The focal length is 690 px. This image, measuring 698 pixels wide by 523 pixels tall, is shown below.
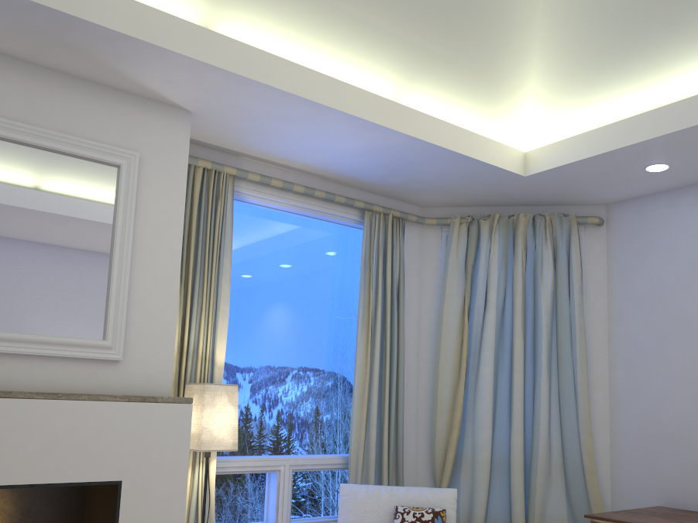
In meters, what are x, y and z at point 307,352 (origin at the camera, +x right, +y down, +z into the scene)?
(-0.25, 0.55, 4.13)

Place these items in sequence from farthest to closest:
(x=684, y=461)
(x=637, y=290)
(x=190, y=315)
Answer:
(x=637, y=290), (x=684, y=461), (x=190, y=315)

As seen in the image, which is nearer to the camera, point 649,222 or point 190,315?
point 190,315

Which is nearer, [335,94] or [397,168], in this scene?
[335,94]

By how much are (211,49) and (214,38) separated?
0.05m

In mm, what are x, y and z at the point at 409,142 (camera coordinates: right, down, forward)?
(317, -623, 3645)

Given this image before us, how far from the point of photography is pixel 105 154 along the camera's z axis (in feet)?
10.1

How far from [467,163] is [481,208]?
2.78ft

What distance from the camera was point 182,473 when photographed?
2972mm

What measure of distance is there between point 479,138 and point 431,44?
2.13 ft

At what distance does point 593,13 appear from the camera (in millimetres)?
3390

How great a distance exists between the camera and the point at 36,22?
2652 mm

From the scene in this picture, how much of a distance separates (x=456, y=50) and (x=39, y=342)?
2.40 meters

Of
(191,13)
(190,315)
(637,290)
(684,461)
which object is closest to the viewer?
(191,13)

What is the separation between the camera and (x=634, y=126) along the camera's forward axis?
356 cm

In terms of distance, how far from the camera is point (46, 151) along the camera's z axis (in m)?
2.93

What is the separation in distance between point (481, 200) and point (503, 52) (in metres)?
1.16

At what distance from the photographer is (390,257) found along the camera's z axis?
443cm

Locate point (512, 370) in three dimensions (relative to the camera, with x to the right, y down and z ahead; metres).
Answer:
(1.04, 0.70, 4.33)

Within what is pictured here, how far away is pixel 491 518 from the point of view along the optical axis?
4.19 metres

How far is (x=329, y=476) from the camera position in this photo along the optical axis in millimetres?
4025

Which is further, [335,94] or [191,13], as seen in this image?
[335,94]

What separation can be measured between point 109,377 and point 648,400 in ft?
10.2
